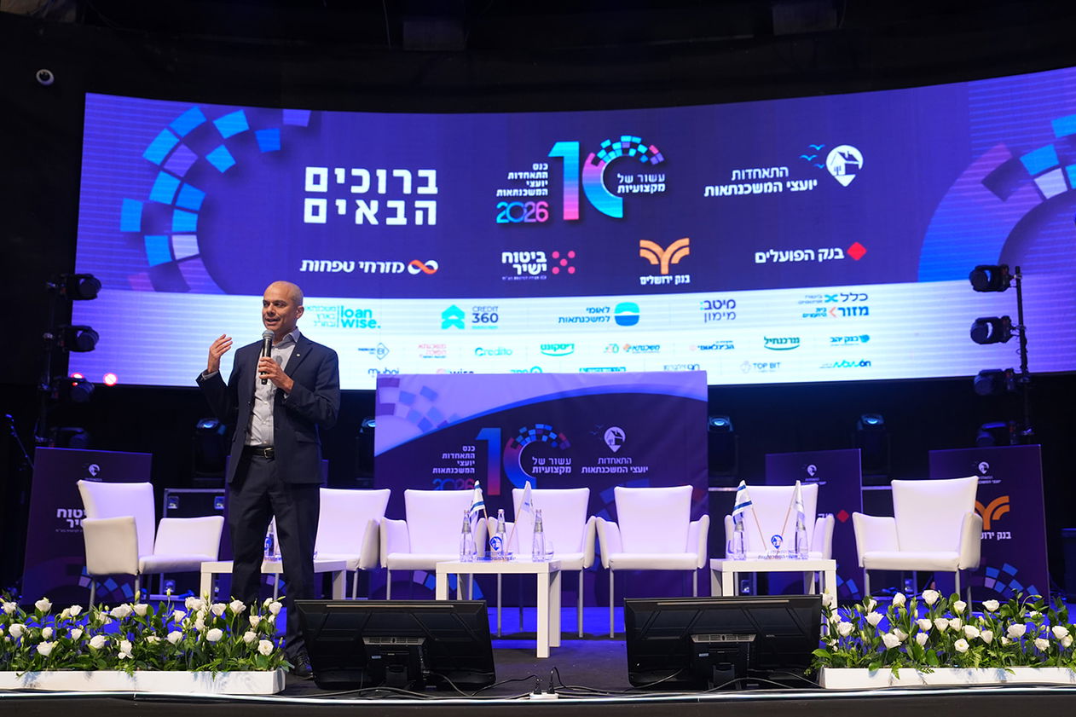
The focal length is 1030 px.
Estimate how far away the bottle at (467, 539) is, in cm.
519.0
